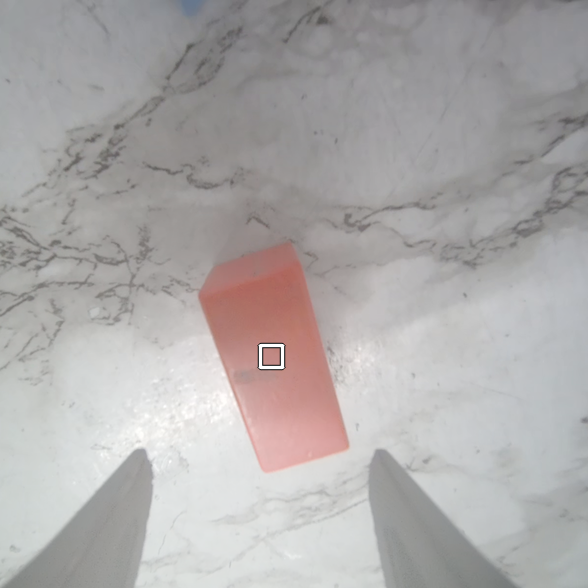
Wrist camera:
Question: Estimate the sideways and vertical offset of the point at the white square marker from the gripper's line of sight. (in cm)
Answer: 0.4 cm to the right, 2.7 cm up

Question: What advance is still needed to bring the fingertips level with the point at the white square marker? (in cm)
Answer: Roughly 1.3 cm

